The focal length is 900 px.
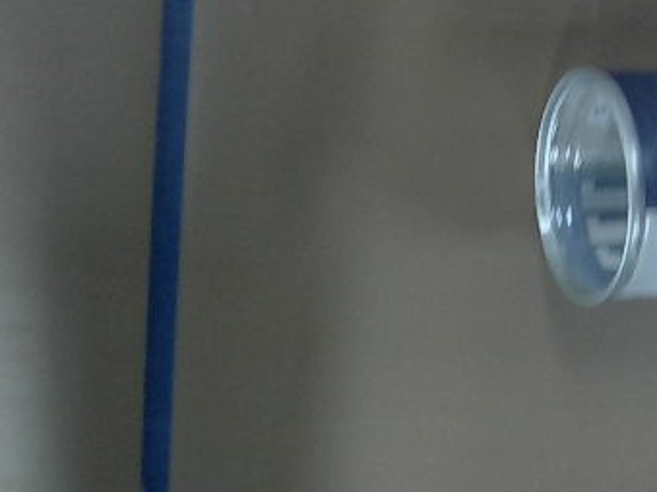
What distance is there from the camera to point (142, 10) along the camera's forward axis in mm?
282

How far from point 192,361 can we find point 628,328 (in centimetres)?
16.2

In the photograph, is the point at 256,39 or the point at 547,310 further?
the point at 547,310

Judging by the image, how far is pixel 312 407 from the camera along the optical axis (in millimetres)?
320

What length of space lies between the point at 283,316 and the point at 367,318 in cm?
2.9

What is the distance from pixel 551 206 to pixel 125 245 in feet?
0.476

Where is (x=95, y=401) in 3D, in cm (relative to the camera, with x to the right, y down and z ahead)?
(-7.7, 5.2, 30.6)

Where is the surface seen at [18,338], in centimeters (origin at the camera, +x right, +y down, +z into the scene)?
(-10.0, 3.0, 29.8)

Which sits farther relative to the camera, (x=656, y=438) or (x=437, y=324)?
(x=656, y=438)

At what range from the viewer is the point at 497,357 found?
32.8 centimetres

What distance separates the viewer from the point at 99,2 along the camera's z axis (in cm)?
27.9

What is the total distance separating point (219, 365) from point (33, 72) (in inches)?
4.42

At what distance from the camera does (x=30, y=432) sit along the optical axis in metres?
0.305

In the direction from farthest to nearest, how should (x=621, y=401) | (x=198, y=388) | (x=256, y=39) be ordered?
(x=621, y=401) > (x=198, y=388) > (x=256, y=39)

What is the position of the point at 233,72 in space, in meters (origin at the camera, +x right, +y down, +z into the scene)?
(-0.030, -0.056, 0.290)

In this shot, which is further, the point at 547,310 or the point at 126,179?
the point at 547,310

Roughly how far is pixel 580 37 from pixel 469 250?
84mm

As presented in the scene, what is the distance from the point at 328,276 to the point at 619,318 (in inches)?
4.45

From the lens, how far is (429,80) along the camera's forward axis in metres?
0.301

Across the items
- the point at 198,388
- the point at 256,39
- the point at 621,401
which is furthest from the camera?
the point at 621,401

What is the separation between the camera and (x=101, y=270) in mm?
297

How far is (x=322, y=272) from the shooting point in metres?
0.309

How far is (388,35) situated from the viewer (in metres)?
0.295
